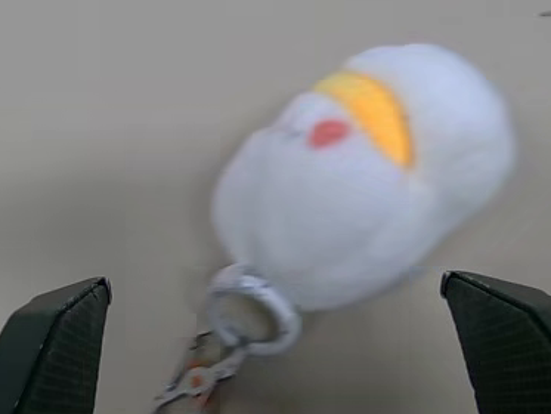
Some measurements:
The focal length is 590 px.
Compute the depth of the metal clasp @ (192, 398) in camera coordinates.
~131 mm

So how far away from us is the point at (526, 351) in this picture?
~81 mm

Out of the point at (40, 336) and the point at (350, 187), which one is the farther away?
The point at (350, 187)

